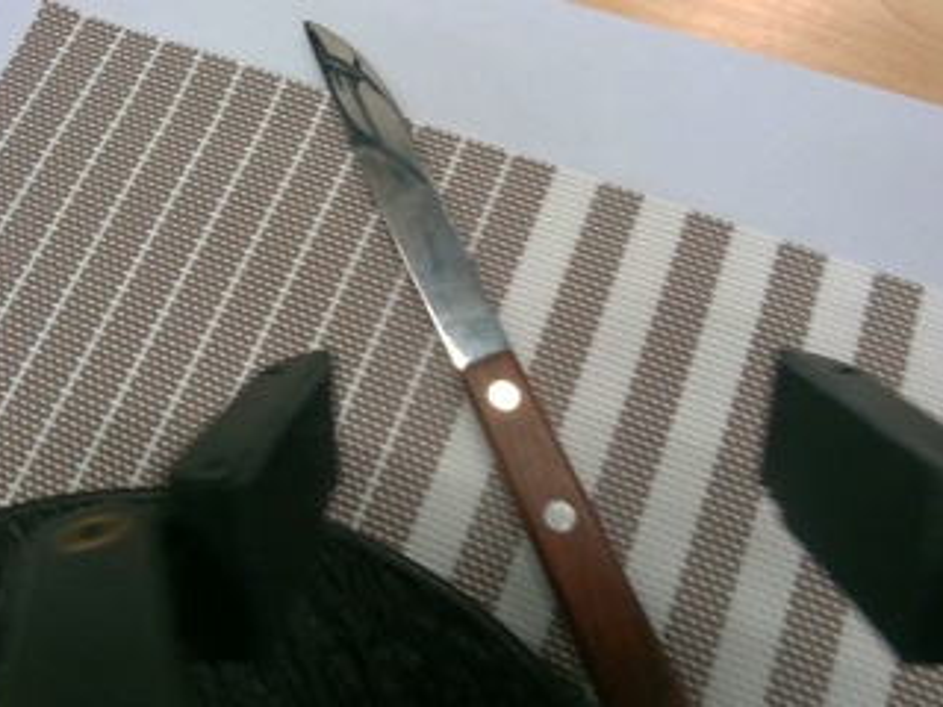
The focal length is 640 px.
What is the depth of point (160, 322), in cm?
15.1
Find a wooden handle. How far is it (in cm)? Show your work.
Position in the image: (620, 649)
Edges: (537, 553), (598, 524)
Span in pixels = √((598 − 537)² + (553 − 524)²) = 68 px
Physical span ≈ 1.3 cm
Depth = focal length × physical span / span in pixels = 640 × 1.3 / 68 = 12.2 cm
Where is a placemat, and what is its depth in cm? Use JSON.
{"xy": [139, 248], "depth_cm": 15.7}
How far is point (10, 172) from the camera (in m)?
0.16
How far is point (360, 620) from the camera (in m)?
0.12
